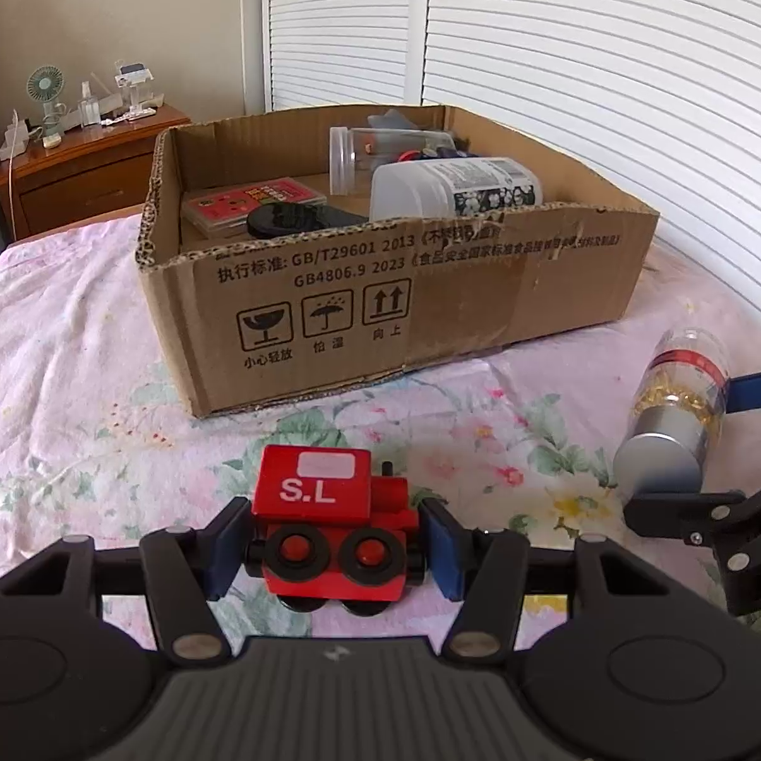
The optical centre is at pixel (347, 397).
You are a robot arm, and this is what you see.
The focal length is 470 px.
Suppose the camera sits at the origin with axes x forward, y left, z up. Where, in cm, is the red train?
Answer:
(12.6, 0.0, -3.7)
